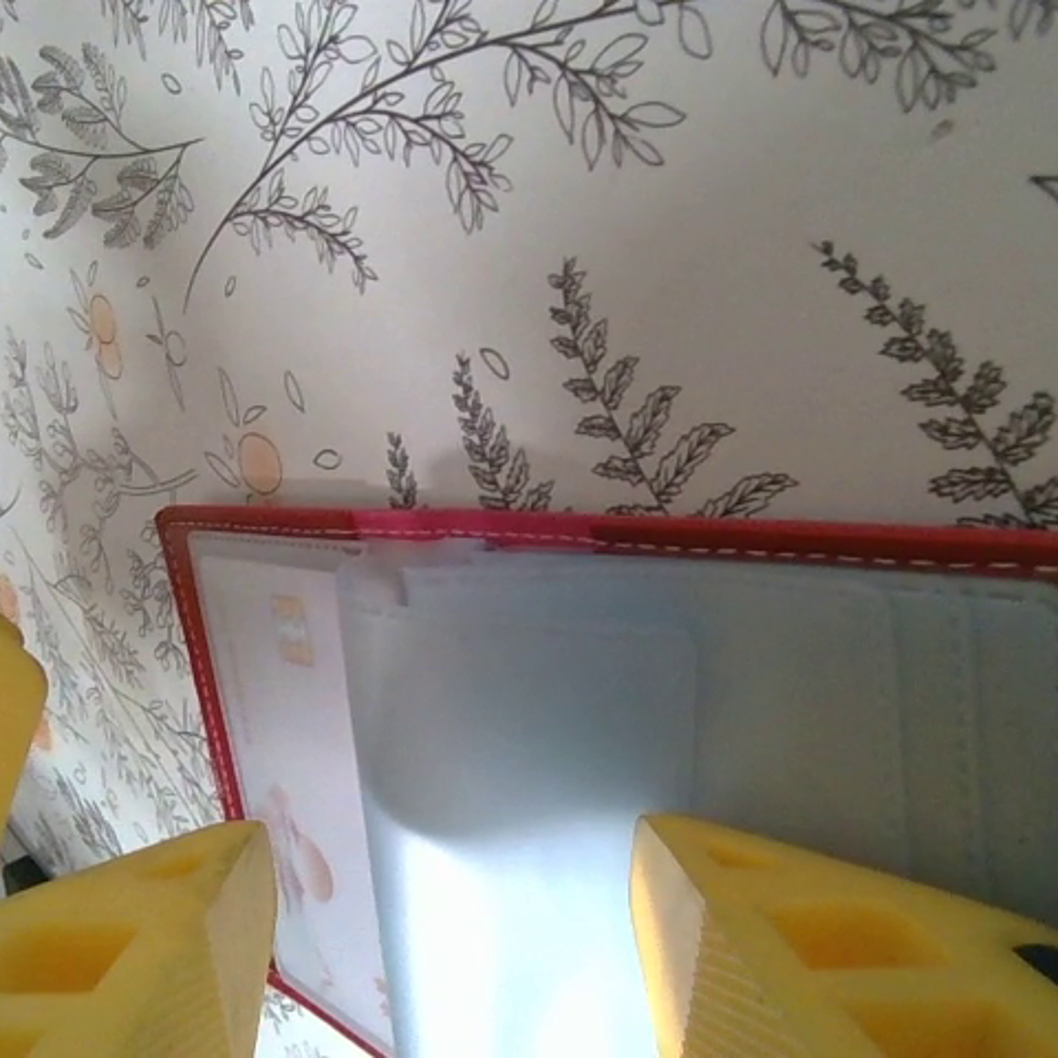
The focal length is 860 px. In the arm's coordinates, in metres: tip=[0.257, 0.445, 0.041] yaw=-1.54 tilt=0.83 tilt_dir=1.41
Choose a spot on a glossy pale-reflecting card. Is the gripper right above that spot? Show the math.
Glossy pale-reflecting card: pixel (525, 772)
Going straight down, the gripper lands at: (555, 791)
Error right in the picture ≈ -0.004 m
Error up in the picture ≈ 0.001 m
Picture right, in the arm's axes = (cos(yaw), sin(yaw)) = (cos(-1.54), sin(-1.54)) = (0.031, -1.000)
Picture up, in the arm's axes = (-sin(yaw), cos(yaw)) = (1.000, 0.031)
Move = error right * picture right + error up * picture up = -0.004 * (0.031, -1.000) + 0.001 * (1.000, 0.031) = (0.001, 0.004) m
Goal = tip + move = (0.257, 0.445) + (0.001, 0.004) = (0.258, 0.449) m
Distance to move = sqrt(0.001^2 + 0.004^2) = 0.004 m
Lined up (within 0.02 m)? 0.004 < 0.02, so yes
